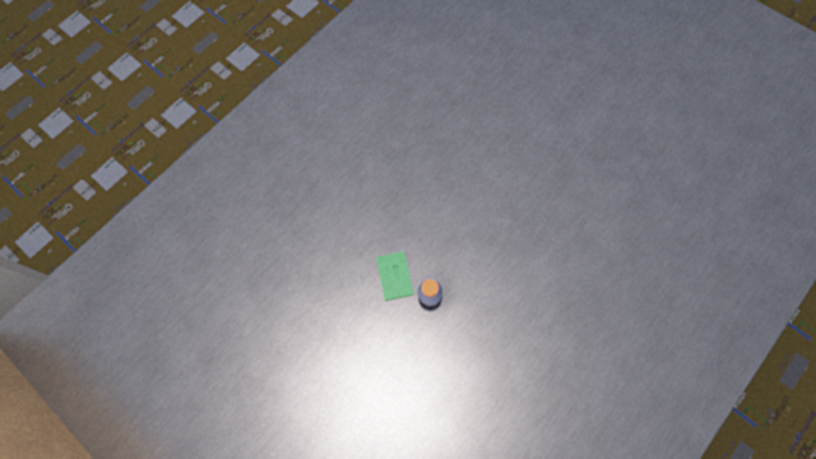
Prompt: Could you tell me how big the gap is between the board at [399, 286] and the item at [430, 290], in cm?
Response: Approximately 1.0 centimetres.

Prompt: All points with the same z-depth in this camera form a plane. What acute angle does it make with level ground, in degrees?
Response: Approximately 21 deg.

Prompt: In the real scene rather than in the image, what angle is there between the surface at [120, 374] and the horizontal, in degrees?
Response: Approximately 0 deg.

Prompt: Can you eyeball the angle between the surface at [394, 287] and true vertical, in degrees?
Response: Approximately 90 deg.

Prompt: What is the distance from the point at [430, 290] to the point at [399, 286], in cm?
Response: Approximately 11.4 centimetres.

